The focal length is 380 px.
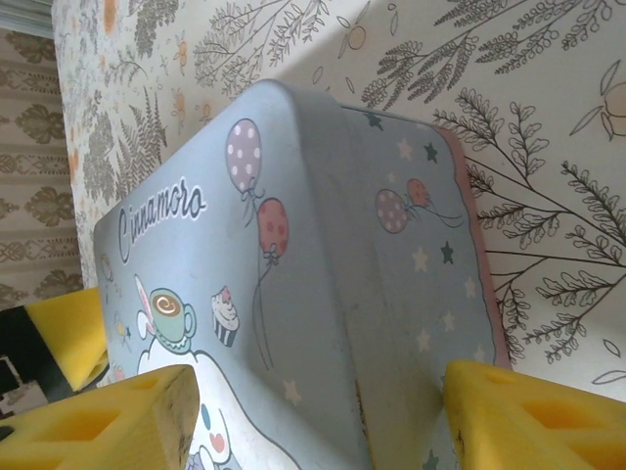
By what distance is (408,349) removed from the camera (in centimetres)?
8.6

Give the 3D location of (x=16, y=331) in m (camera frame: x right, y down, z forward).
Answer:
(-0.168, 0.054, 0.211)

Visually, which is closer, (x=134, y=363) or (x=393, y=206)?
(x=393, y=206)

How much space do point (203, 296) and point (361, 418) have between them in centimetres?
5.7

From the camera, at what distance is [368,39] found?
0.502 feet

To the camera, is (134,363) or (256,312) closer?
(256,312)

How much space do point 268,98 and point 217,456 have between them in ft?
0.339

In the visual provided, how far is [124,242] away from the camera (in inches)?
6.23

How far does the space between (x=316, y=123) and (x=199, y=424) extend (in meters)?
0.101

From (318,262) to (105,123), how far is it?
0.448 metres

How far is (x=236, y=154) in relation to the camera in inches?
3.51

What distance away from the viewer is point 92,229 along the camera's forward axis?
0.511 m

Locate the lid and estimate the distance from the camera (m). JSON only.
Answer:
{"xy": [294, 246], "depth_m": 0.078}

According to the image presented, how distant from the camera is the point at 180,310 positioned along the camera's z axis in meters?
0.121

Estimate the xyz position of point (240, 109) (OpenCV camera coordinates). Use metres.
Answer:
(-0.017, -0.029, 0.087)

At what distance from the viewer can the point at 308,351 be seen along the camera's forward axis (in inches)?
3.04

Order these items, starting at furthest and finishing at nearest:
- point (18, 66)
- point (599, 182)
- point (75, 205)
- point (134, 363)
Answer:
point (18, 66)
point (75, 205)
point (134, 363)
point (599, 182)

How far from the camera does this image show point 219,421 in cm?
10.9
